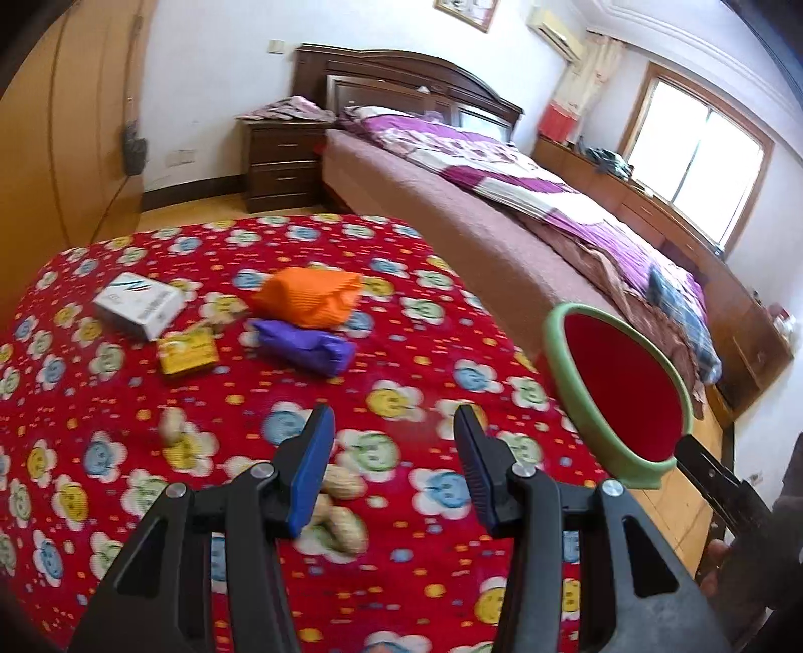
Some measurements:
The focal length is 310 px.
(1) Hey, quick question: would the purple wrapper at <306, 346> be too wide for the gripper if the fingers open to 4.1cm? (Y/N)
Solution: N
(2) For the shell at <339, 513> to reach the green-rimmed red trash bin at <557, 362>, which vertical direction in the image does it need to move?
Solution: up
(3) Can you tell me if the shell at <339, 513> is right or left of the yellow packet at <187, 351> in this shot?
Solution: right
